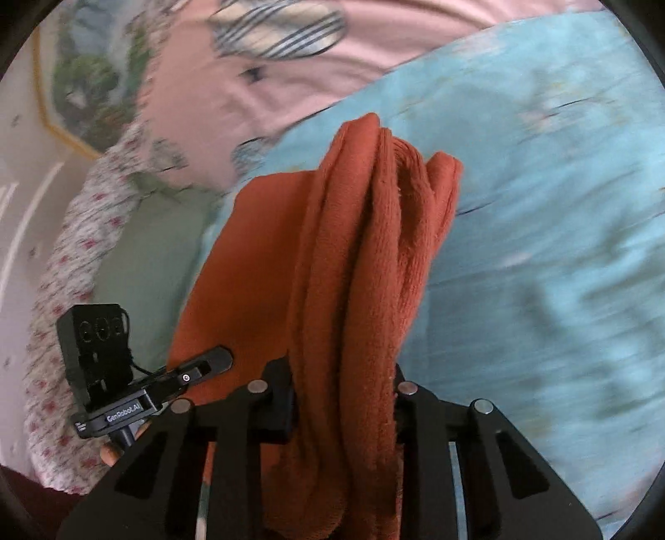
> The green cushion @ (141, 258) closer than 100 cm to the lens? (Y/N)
Y
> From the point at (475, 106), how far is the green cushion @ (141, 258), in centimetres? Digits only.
80.2
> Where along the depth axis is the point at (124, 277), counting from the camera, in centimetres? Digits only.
55.9
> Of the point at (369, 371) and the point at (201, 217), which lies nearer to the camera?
point at (369, 371)
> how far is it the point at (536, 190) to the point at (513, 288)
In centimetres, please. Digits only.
7.5
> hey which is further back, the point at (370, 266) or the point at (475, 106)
point at (475, 106)
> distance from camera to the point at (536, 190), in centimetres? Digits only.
12.6
